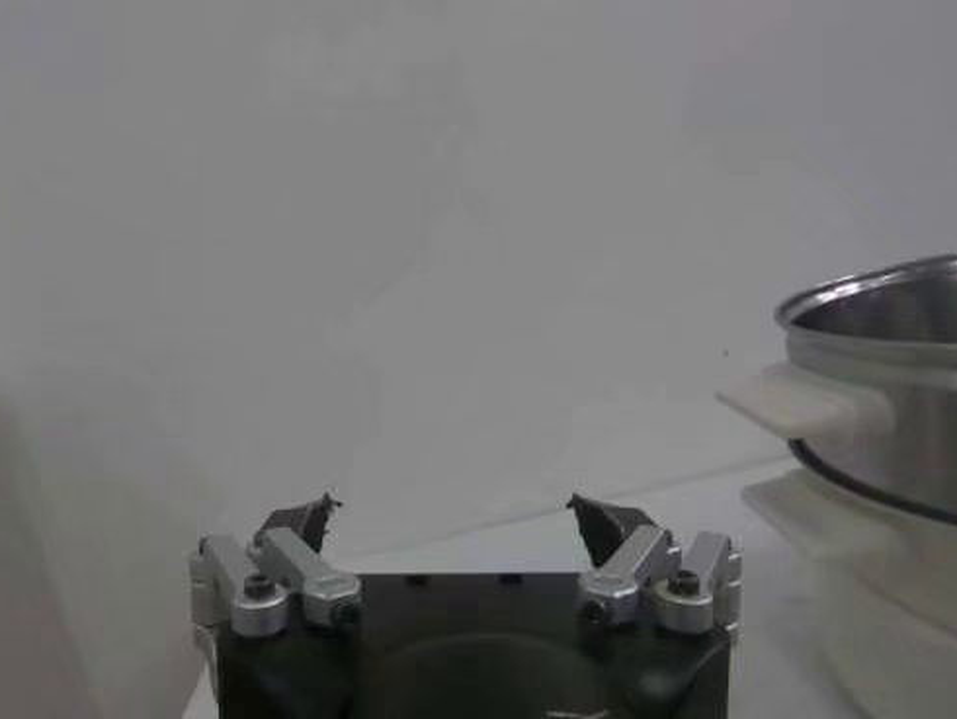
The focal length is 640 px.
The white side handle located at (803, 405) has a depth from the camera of 29 cm.
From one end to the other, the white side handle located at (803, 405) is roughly 7 cm.
